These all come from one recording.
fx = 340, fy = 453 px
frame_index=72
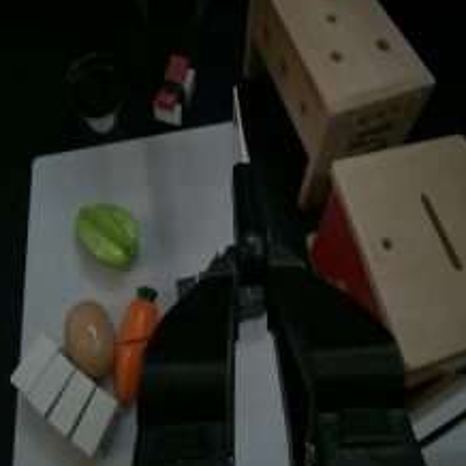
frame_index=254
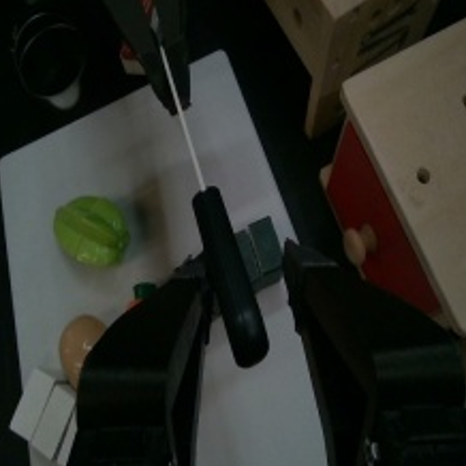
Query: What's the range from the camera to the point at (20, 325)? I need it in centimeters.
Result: 32.5 centimeters
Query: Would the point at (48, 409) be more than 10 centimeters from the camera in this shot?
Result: Yes
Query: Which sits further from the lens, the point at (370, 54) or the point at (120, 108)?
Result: The point at (120, 108)
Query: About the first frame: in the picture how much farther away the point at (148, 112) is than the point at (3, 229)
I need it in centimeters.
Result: 9.2 centimeters
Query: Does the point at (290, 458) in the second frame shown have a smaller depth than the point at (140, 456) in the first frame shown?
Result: No
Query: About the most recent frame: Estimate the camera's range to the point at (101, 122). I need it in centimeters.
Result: 38.4 centimeters
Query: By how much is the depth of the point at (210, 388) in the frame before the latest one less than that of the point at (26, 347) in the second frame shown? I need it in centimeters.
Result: 24.7 centimeters
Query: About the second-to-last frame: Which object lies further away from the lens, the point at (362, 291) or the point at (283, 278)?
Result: The point at (362, 291)
